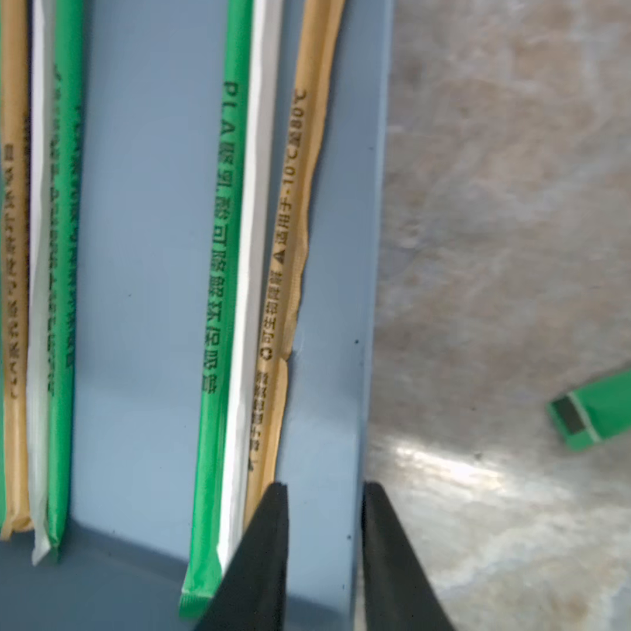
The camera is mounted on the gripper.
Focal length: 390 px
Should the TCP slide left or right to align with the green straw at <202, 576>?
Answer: My answer: left.
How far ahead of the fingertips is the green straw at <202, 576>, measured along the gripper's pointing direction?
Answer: It's 2.4 cm.
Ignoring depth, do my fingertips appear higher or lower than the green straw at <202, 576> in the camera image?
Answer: The fingertips are higher in the camera image.
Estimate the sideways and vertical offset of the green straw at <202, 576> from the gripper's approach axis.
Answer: You'd move 5.1 cm left and 7.3 cm down.
